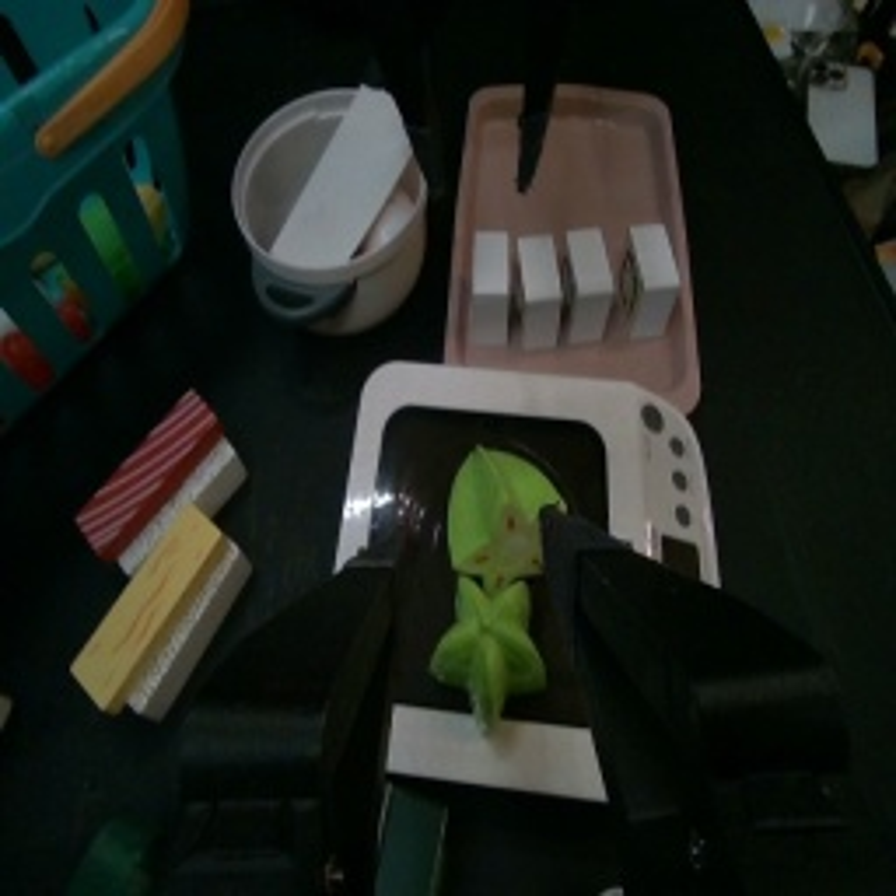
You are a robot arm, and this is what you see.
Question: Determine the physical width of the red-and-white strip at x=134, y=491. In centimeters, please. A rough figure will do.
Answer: 3 cm

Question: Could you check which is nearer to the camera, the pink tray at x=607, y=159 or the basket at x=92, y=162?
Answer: the basket

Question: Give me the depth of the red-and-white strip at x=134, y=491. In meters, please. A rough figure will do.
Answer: 0.29 m

